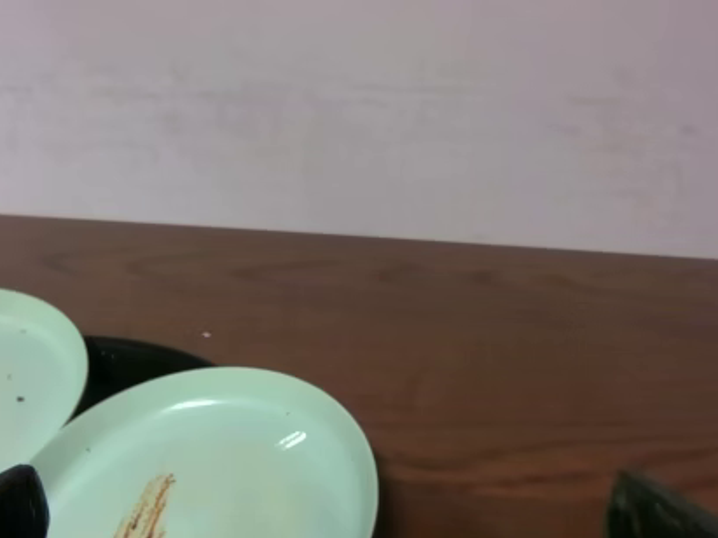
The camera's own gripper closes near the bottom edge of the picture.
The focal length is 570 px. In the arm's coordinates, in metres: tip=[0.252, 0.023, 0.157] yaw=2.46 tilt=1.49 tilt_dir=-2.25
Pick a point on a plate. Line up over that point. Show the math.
Plate: pixel (208, 474)
Spot straight below the gripper: below the picture
Offset right in the picture ≈ -0.062 m
Offset up in the picture ≈ 0.153 m
Picture right, in the arm's axes = (cos(yaw), sin(yaw)) = (cos(2.46), sin(2.46)) = (-0.777, 0.630)
Picture up, in the arm's axes = (-sin(yaw), cos(yaw)) = (-0.630, -0.777)
Move = offset right · picture right + offset up · picture up = -0.062 · (-0.777, 0.630) + 0.153 · (-0.630, -0.777) = (-0.048, -0.158) m
New position = tip + move = (0.252, 0.023) + (-0.048, -0.158) = (0.204, -0.135) m
Distance to move = √((-0.048)² + (-0.158)²) = 0.165 m
Lined up to begin with (within 0.02 m)? 0.165 ≥ 0.02, so no
